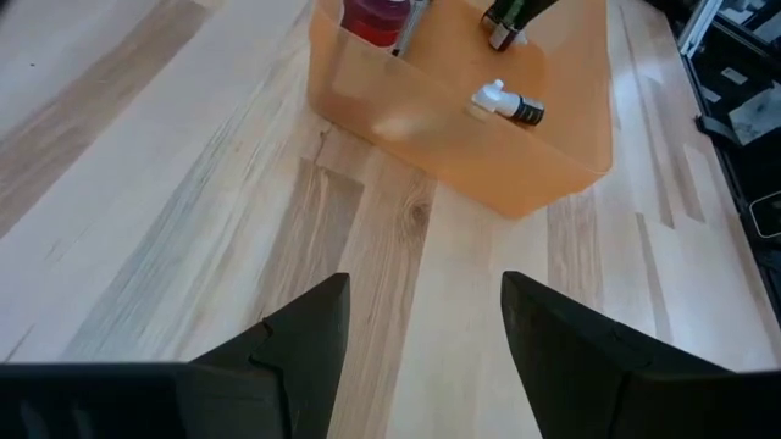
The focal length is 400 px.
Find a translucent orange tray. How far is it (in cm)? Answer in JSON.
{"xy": [394, 98], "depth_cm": 21.5}
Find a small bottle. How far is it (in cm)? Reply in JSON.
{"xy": [516, 107], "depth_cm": 30.8}
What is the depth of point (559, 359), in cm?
7.5
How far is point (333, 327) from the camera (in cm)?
8.7
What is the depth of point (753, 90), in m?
0.690
